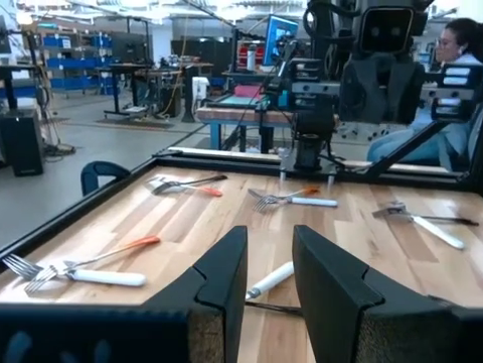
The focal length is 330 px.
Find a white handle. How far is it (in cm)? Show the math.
Pixel: (109, 277)
Endpoints: (66, 274), (145, 280)
Span in the image = √((145 − 66)² + (280 − 274)²) = 79 px
Physical span ≈ 9.7 cm
Distance = focal length × physical span / span in the image = 330 × 9.7 / 79 = 40.5 cm
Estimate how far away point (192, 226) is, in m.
0.523
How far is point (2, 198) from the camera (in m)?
2.643
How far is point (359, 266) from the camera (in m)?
0.075
